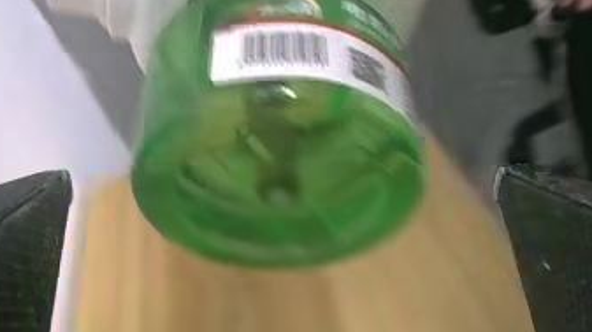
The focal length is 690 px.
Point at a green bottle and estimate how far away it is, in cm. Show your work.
Pixel: (281, 146)
Endpoints: (143, 117), (415, 117)
Span in the image = 415 - 143 = 272 px
Real span ≈ 4.1 cm
Distance from the camera = focal length × real span / span in the image = 690 × 4.1 / 272 = 10.4 cm
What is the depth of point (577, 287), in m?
0.081
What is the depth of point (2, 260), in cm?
7.5
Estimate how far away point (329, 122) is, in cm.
9.9
